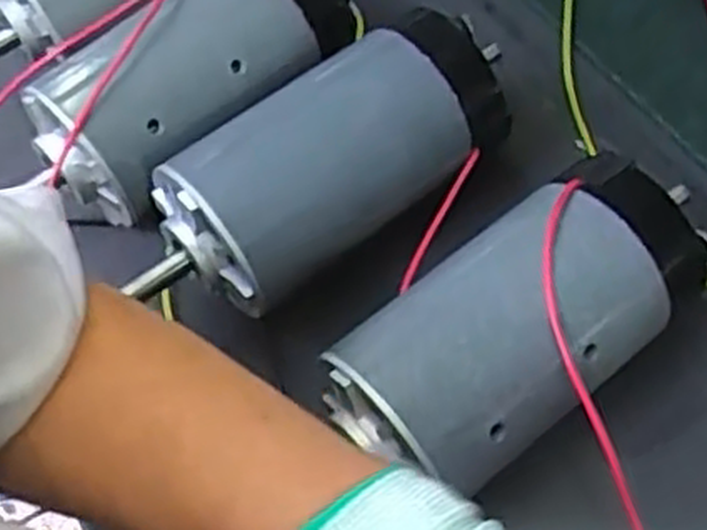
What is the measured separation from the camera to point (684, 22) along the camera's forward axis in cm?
54.6

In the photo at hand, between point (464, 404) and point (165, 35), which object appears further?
point (165, 35)

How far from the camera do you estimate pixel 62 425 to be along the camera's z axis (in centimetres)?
30.5

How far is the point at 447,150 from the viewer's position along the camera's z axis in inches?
18.06

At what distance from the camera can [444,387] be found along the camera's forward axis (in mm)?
363

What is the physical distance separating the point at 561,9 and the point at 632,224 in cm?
20.4

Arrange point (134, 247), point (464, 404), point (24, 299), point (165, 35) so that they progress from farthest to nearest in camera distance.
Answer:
1. point (134, 247)
2. point (165, 35)
3. point (464, 404)
4. point (24, 299)

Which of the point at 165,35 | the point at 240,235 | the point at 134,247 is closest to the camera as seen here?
the point at 240,235

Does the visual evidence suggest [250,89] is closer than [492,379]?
No

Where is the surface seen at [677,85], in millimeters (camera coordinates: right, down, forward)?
(175, -97, 528)

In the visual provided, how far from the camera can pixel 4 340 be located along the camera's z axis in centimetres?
28.8

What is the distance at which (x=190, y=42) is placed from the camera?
18.77 inches

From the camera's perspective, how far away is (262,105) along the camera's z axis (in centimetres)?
45.2

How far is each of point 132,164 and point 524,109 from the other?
0.202 m

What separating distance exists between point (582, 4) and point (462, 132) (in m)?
0.150

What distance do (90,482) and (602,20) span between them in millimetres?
390

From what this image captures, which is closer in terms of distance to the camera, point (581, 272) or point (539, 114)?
point (581, 272)

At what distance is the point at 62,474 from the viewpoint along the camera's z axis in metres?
0.300

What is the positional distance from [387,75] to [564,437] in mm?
176

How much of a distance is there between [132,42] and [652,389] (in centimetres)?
29.2

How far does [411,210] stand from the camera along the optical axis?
46.8 cm

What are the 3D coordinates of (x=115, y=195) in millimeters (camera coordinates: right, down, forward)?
(-114, -33, 478)

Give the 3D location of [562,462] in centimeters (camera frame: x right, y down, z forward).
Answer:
(8.5, 8.1, 40.0)
